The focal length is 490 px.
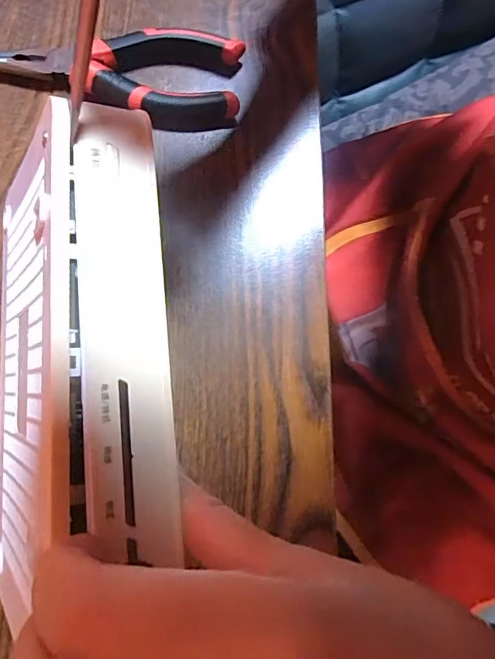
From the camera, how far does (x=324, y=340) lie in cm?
26.6

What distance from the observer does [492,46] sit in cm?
53.0

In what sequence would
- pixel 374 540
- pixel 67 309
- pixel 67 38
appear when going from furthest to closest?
pixel 374 540
pixel 67 38
pixel 67 309

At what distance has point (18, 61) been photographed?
0.244 meters

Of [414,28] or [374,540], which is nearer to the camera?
[374,540]

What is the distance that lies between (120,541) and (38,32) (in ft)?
0.917

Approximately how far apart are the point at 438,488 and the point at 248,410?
0.238 metres

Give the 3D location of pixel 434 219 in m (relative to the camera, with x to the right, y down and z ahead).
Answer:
(0.142, -0.092, 0.393)

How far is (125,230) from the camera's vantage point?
15.7cm

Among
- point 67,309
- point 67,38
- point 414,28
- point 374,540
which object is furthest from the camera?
point 414,28

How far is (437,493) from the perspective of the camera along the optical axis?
0.428 meters

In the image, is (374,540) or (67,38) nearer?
(67,38)

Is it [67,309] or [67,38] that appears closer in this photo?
[67,309]

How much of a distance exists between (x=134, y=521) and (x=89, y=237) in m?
0.084

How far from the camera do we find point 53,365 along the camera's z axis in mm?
139

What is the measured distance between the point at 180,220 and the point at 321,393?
117 mm

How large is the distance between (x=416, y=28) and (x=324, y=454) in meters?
0.504

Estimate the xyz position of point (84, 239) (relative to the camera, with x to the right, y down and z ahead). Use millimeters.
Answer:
(-53, -30, 149)

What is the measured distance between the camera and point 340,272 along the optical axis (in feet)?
1.387

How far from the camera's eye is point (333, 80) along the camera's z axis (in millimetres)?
554

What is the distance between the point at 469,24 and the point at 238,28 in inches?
15.69

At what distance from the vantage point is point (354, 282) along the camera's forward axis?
423mm

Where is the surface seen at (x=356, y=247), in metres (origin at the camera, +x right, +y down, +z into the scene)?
(0.088, -0.076, 0.421)
